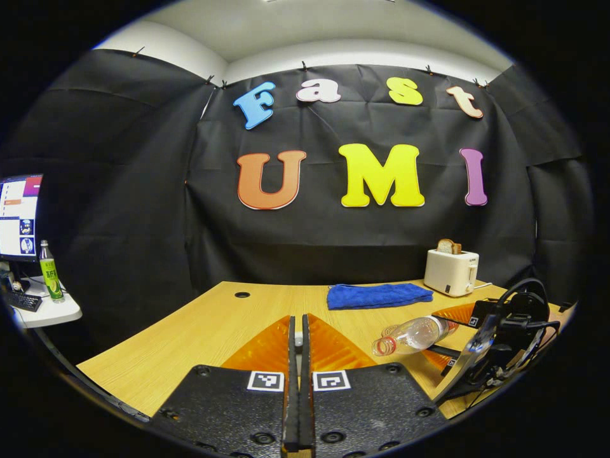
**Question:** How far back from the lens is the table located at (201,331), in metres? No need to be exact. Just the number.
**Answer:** 0.37

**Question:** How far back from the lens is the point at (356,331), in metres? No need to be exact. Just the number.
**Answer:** 0.40

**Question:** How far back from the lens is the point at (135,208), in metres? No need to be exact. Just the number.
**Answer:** 0.58

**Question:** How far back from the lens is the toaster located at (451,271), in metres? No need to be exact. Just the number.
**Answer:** 0.51

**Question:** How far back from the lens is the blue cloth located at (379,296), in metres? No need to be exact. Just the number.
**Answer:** 0.56

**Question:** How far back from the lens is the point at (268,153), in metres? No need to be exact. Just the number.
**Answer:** 0.83

